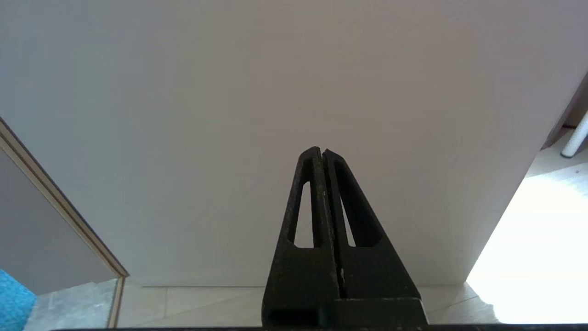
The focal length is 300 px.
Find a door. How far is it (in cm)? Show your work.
Location: (294, 114)
Endpoints: (24, 143), (542, 143)
Span in pixels = 542 - 24 = 518 px
Physical span ≈ 90.6 cm
Depth = focal length · physical span / span in pixels = 300 · 90.6 / 518 = 52.5 cm
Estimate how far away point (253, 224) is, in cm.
67.6
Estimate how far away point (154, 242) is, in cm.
75.0
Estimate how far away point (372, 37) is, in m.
0.393
